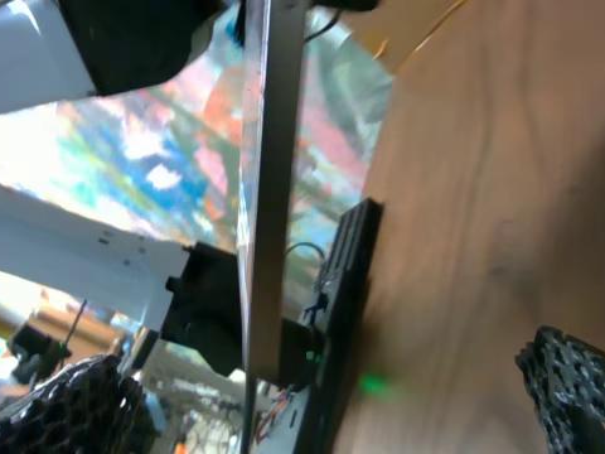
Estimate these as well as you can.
Which one is more distant from the lens: the point at <125, 98> or the point at <562, 66>?
The point at <125, 98>.
Which one is more distant from the lens: the point at <25, 213> or the point at <100, 49>?
The point at <25, 213>.
Which one is more distant from the lens: the point at <228, 150> or the point at <414, 95>?
The point at <228, 150>.
Roughly how far is the point at <414, 95> from the point at <125, 98> in the actual scene? No need to be exact. Don't use digits.
Eighty-one centimetres.
How far away does the point at <343, 172> sit from the point where this was shot? No need to be exact. Don't use digits.
One hundred four centimetres.
Estimate, in the real 3D scene, the distance from the point at <562, 66> to the point at <100, 49>. No need to be exact. Don't use digits.
Thirty-four centimetres.
